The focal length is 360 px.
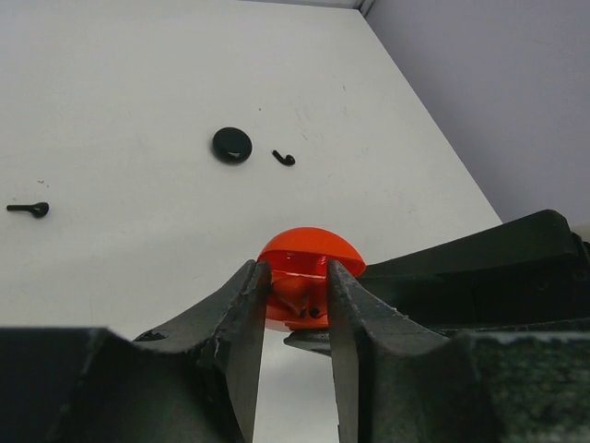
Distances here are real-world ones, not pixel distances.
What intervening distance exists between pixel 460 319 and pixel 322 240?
0.279ft

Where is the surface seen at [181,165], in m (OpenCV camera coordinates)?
(-0.132, -0.069, 0.417)

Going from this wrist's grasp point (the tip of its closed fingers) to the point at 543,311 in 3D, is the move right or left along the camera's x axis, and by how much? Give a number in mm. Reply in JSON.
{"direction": "right", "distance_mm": 104}

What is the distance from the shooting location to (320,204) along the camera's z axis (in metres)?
0.471

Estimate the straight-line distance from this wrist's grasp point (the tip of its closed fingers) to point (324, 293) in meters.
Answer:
0.016

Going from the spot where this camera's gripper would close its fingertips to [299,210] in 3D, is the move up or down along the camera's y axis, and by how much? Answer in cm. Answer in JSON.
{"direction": "up", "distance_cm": 3.6}

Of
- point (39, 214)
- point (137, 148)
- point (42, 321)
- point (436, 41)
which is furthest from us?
point (436, 41)

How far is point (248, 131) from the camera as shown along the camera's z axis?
0.479 m

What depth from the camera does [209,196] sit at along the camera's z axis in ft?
1.359

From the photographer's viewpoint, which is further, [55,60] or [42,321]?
[55,60]

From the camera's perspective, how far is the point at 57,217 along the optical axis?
341mm

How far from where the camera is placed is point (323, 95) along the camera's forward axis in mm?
572

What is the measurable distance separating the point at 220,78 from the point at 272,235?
0.244 m

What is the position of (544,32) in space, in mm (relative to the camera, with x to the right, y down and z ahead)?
(368, -284, 529)

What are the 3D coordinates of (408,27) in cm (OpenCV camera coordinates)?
(22.3, -38.8, 70.3)

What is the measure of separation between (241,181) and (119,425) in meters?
0.407

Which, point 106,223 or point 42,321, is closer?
point 42,321

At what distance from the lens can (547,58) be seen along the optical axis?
0.535 metres

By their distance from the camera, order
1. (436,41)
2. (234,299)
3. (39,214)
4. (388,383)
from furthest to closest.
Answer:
(436,41) > (39,214) > (234,299) > (388,383)

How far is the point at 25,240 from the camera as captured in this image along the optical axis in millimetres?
322

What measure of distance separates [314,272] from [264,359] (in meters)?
0.236

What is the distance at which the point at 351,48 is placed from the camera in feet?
2.185

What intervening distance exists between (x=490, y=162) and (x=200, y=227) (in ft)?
1.717

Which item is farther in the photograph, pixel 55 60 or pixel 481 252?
pixel 55 60

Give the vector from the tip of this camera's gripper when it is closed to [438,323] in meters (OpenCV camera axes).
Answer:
(0.074, 0.033, 0.036)

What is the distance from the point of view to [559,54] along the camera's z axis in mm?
521

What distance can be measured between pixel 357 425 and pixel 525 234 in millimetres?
118
